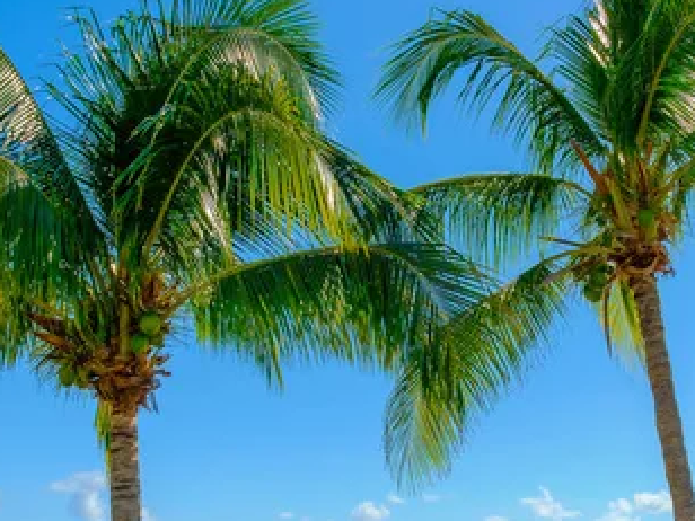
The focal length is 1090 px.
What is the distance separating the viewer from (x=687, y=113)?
792cm

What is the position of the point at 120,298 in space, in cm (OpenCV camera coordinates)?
(-175, 30, 865)

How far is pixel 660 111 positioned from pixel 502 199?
1.73 m

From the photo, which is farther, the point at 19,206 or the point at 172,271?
the point at 172,271

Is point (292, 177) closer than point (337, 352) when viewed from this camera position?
Yes

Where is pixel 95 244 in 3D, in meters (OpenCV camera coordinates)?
(-1.89, -0.11, 8.49)

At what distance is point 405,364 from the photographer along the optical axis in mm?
8881

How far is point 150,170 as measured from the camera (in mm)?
8381

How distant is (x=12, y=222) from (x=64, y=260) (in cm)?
63

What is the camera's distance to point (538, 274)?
860 cm

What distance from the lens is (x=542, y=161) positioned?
8.89 metres

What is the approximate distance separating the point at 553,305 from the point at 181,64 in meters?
3.65

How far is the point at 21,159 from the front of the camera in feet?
28.4

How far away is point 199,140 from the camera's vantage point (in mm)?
7905

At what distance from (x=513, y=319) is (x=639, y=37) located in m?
2.49

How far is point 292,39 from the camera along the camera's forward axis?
9530 mm

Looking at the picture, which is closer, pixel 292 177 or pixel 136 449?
pixel 292 177

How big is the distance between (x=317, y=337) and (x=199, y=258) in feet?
4.06

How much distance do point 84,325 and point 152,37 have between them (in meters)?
2.40

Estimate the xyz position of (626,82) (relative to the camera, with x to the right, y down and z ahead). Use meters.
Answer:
(1.96, -1.26, 7.53)

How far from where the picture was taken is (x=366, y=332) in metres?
9.21
